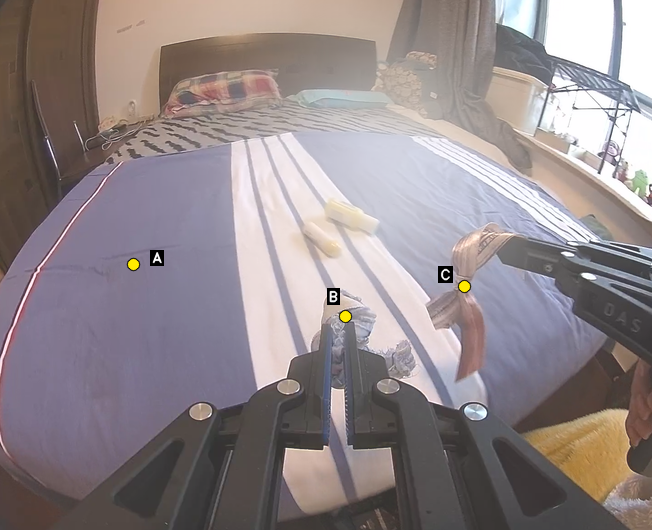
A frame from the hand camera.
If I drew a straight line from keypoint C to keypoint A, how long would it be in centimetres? Around 40 cm
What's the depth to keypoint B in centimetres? Around 13 cm
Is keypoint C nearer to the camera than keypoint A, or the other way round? Keypoint C
